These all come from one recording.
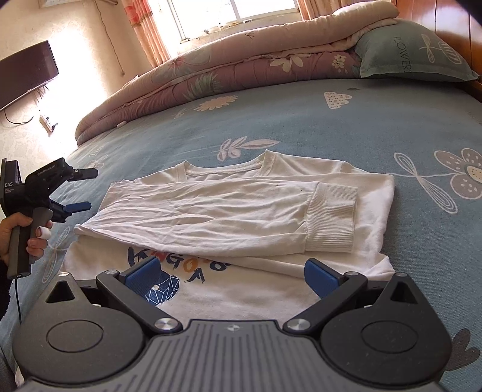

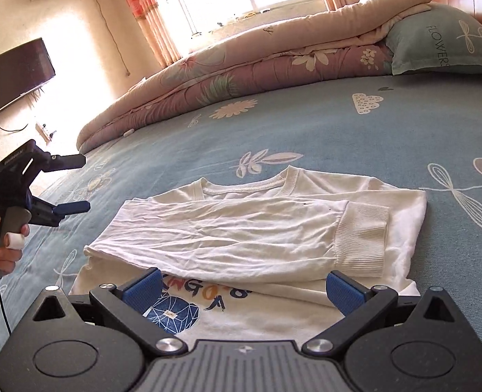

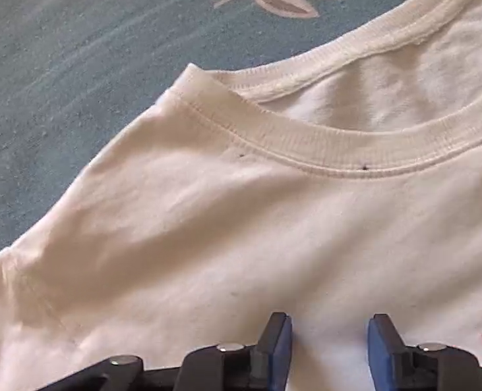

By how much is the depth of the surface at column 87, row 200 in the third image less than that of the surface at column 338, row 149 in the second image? 17.7 centimetres
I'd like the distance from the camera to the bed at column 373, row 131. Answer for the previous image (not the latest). around 37.2 centimetres
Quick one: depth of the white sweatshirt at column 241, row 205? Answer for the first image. around 25.5 centimetres
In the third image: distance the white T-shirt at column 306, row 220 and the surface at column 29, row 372 around 11.8 centimetres
